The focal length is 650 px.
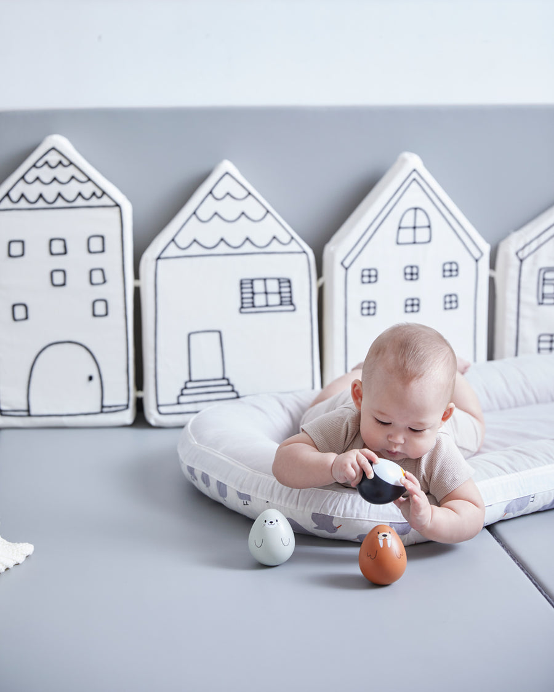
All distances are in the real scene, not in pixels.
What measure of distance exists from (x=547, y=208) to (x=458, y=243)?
0.30m

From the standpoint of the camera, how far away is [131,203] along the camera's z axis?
5.11 feet

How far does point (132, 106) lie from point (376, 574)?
3.98 feet

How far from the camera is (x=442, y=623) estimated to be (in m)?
0.80

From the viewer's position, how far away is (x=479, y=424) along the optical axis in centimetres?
121

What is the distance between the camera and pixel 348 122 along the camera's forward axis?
1.58m

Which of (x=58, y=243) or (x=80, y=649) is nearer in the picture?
(x=80, y=649)

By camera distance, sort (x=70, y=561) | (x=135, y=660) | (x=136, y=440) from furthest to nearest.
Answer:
(x=136, y=440)
(x=70, y=561)
(x=135, y=660)

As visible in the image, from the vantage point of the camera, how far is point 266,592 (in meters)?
0.87

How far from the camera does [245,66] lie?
159 cm

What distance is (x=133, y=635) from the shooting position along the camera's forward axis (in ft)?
2.57

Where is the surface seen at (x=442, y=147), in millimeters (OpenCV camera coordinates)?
(417, -502, 1630)

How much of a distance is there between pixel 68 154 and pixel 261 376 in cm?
68

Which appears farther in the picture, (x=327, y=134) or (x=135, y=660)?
(x=327, y=134)

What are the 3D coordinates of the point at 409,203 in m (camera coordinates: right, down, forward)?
(0.32, -0.35, 1.57)

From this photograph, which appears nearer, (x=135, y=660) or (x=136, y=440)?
(x=135, y=660)

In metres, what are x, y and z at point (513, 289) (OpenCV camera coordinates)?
(0.61, -0.15, 1.66)

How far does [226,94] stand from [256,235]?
37 cm

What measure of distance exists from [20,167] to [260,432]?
833mm

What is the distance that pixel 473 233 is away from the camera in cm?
161

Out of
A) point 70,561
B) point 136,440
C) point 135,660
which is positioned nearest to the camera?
point 135,660

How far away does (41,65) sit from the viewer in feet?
4.99

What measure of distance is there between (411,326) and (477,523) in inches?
11.8
